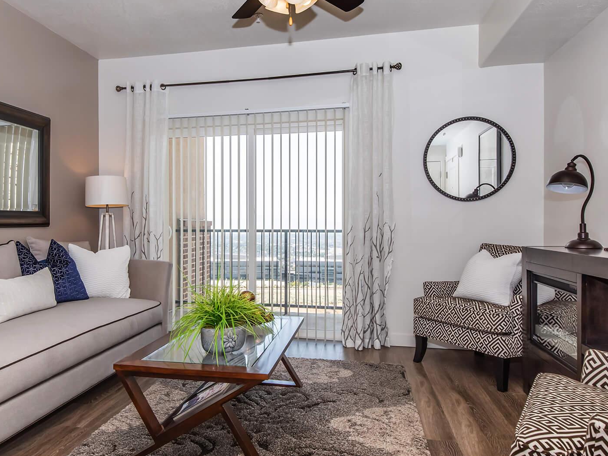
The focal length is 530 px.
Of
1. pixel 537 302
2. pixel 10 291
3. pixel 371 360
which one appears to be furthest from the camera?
pixel 371 360

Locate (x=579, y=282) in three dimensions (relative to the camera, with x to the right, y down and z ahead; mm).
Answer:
(1224, 247, 2646)

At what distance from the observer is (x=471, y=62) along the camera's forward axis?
4.55 m

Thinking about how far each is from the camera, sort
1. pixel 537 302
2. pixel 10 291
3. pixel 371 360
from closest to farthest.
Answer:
1. pixel 10 291
2. pixel 537 302
3. pixel 371 360

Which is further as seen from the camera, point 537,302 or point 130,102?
point 130,102

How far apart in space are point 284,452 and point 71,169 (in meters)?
3.18

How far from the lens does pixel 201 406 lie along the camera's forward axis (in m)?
2.17

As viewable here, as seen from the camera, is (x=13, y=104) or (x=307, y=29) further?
(x=307, y=29)

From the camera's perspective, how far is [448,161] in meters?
4.57

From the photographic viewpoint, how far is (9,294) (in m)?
2.68

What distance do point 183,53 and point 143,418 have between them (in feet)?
12.1

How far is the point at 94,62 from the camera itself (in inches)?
189

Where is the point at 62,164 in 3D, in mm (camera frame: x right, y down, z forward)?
(-2037, -537, 4232)

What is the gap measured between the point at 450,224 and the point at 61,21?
11.5ft

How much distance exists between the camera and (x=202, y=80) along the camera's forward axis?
4788 mm

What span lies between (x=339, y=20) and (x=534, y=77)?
1.60 meters

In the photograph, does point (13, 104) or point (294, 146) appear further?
point (294, 146)

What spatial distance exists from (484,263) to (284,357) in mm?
1558

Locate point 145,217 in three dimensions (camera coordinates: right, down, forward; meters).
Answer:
(-1.46, -0.10, 4.73)

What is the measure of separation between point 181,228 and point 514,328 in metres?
2.80

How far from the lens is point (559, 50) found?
4166mm

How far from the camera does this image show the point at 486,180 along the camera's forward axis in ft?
14.9

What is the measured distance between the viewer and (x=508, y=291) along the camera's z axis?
3707mm
